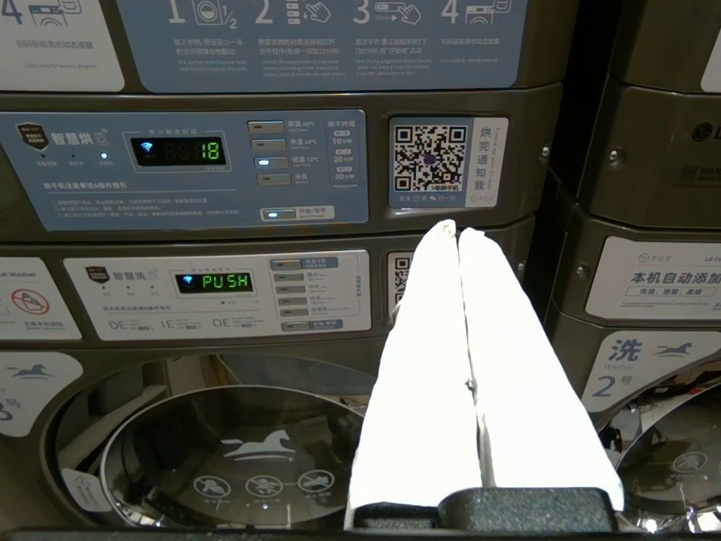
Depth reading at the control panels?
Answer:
0.393 m
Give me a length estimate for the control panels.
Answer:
0.279 m
